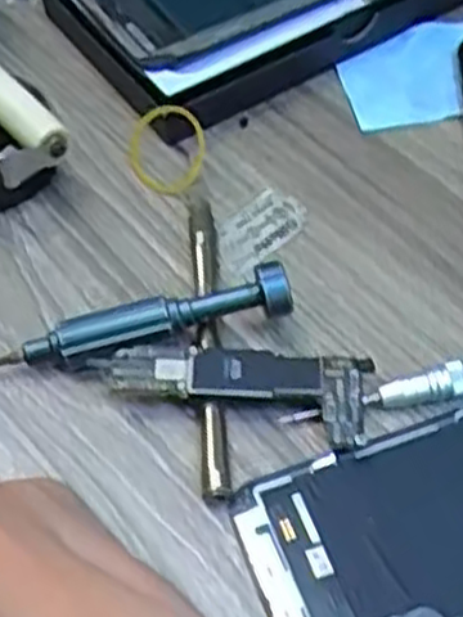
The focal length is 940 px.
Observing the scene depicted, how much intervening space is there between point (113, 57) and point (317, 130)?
0.277 feet

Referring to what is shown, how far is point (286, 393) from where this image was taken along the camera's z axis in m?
0.28

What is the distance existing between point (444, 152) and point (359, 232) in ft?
0.15

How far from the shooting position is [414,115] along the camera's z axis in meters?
0.36

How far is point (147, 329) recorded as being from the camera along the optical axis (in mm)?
287

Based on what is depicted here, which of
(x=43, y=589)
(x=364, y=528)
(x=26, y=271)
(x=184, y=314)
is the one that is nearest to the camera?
(x=43, y=589)

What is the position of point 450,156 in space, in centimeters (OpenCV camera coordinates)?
(8.0, -5.6, 34.3)

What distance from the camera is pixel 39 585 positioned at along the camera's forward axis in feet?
0.56

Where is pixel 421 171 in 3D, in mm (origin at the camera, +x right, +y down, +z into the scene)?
(69, -50, 340)

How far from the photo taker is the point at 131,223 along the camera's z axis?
331 millimetres

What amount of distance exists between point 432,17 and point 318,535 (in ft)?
0.76

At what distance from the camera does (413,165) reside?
1.123ft

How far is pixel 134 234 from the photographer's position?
1.081 ft

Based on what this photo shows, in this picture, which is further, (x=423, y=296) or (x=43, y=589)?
(x=423, y=296)

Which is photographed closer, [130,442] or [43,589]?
[43,589]

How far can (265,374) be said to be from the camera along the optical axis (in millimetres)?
279

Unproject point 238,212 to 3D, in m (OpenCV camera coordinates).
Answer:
(0.003, -0.034, 0.332)

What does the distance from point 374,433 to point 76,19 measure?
0.21m

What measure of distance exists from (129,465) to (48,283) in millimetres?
75

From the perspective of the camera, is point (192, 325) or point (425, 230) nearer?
point (192, 325)

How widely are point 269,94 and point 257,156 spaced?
0.03m

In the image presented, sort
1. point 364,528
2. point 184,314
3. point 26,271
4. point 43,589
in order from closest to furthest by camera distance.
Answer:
point 43,589
point 364,528
point 184,314
point 26,271

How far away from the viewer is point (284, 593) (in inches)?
9.87
